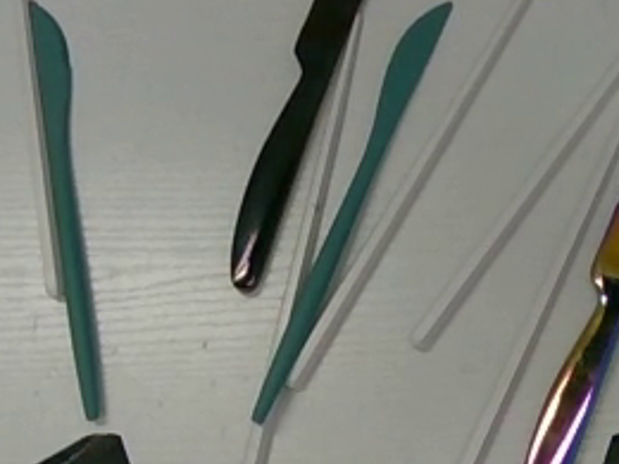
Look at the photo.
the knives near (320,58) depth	39.1 centimetres
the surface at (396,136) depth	37.8 centimetres
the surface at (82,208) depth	39.0 centimetres
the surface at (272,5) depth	40.5 centimetres
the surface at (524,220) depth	35.9 centimetres
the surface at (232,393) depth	35.5 centimetres
